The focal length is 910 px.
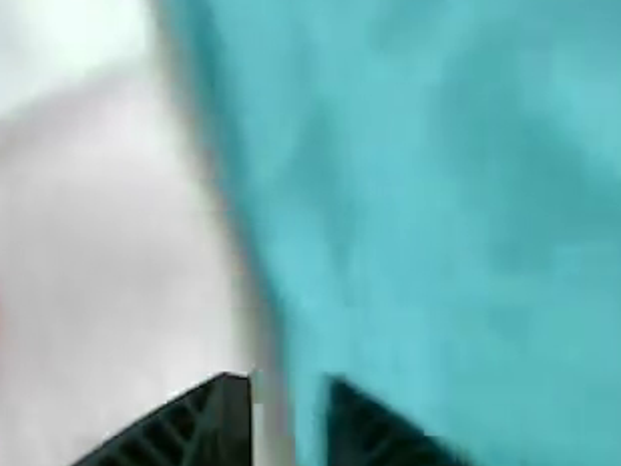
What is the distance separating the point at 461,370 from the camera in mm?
155

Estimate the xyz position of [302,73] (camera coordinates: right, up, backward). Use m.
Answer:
(-0.001, 0.026, -0.150)

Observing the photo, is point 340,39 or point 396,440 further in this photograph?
point 340,39

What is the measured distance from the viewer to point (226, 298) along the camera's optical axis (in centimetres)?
15.8

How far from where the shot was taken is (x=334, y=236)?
0.500 feet

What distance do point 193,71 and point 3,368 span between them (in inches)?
2.52

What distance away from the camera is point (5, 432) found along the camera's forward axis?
0.165m

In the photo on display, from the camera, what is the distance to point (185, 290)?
158mm

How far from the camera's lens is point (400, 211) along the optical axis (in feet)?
0.503

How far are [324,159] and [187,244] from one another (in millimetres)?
28

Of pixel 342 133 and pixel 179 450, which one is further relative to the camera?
pixel 342 133

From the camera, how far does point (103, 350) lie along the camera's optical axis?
6.33 inches

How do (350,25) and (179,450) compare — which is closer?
(179,450)

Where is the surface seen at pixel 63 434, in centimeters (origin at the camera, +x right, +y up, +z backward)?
(-4.5, -3.7, -16.4)

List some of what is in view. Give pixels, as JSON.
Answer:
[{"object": "teal shirt", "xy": [615, 157]}]

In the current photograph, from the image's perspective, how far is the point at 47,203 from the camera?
0.514 ft

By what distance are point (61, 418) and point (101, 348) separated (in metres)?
0.016
